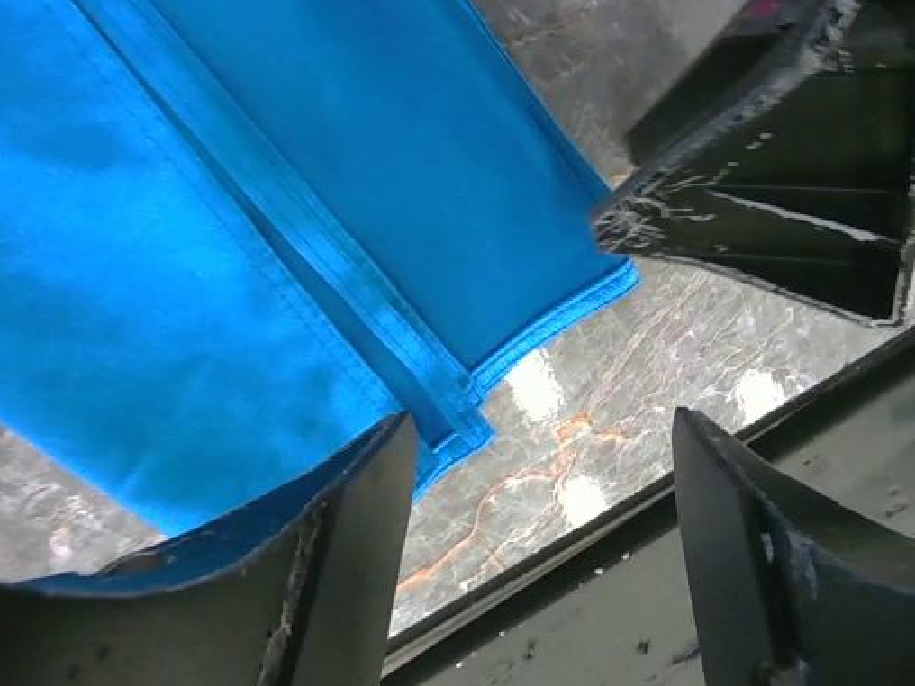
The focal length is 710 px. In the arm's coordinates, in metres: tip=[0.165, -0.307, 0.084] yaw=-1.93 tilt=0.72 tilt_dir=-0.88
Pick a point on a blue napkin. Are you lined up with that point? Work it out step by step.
Blue napkin: pixel (278, 206)
Spot straight below the gripper: (454, 350)
Error right in the picture: about -0.045 m
Error up in the picture: about 0.044 m
Picture right, in the arm's axes = (cos(yaw), sin(yaw)) = (cos(-1.93), sin(-1.93)) = (-0.352, -0.936)
Picture up, in the arm's axes = (-sin(yaw), cos(yaw)) = (0.936, -0.352)
Move = error right * picture right + error up * picture up = -0.045 * (-0.352, -0.936) + 0.044 * (0.936, -0.352) = (0.057, 0.027) m
New position = tip + move = (0.165, -0.307) + (0.057, 0.027) = (0.222, -0.280) m
Length of the move = sqrt(0.057^2 + 0.027^2) = 0.063 m
Lined up (within 0.02 m)? 0.063 >= 0.02, so no
